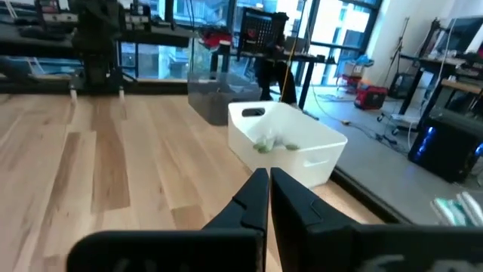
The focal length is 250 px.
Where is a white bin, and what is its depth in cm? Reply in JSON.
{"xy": [309, 162], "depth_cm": 36.0}
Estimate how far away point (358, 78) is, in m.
4.896
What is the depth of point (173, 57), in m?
3.363
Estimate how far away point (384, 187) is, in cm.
202.6
